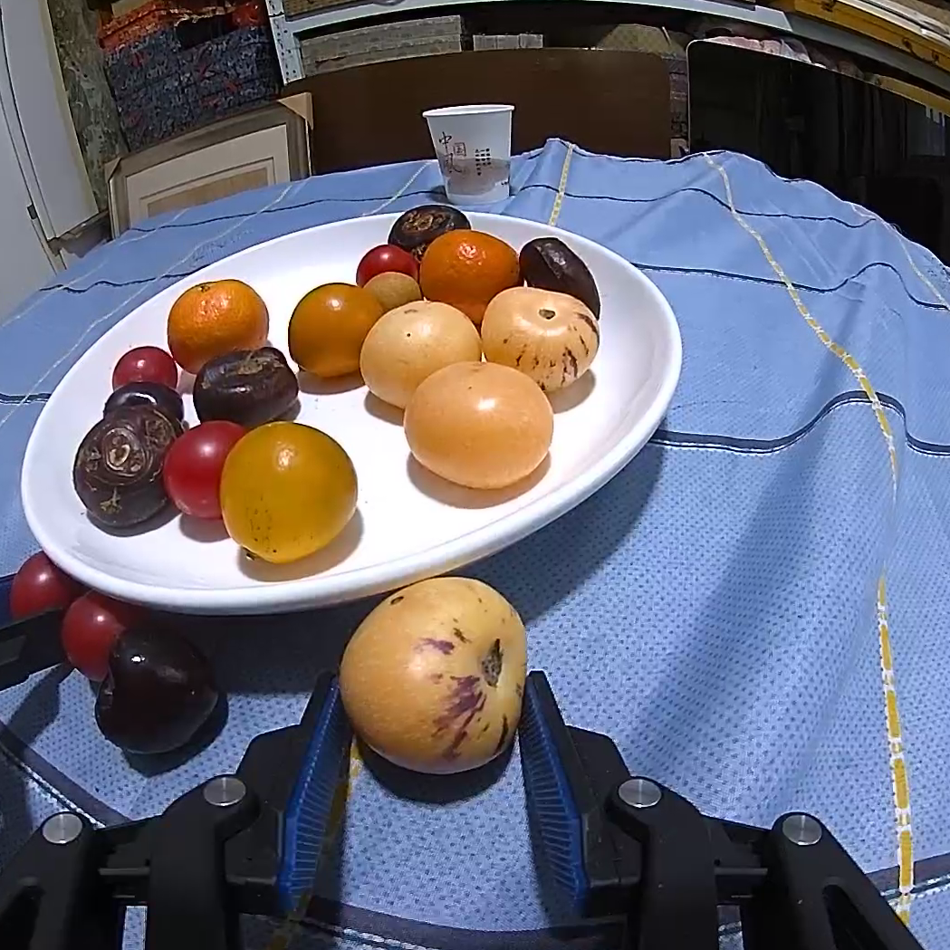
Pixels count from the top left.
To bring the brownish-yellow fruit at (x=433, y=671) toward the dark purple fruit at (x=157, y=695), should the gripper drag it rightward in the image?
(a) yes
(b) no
b
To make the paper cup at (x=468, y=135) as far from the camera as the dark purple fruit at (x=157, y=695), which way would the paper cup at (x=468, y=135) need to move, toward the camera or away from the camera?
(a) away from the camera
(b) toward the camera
b
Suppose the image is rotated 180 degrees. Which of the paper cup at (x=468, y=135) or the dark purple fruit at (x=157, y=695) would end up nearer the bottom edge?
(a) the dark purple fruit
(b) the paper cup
b
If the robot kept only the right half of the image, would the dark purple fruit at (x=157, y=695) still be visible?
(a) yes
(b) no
b
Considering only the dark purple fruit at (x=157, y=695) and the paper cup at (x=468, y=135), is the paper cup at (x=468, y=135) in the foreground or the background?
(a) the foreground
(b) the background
b
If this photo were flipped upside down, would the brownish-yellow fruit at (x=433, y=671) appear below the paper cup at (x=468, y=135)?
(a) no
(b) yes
a
